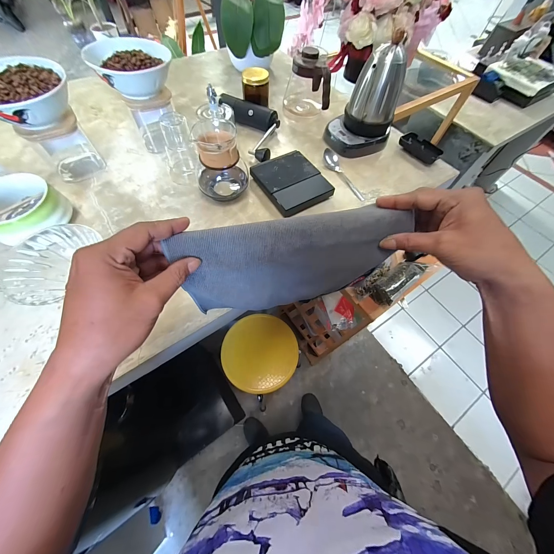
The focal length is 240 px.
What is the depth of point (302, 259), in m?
0.301
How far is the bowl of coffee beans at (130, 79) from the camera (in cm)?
48.3
